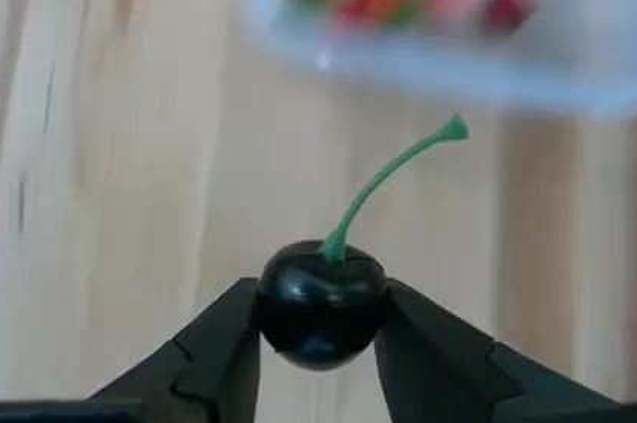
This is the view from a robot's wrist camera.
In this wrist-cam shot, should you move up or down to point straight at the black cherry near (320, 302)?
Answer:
Up.
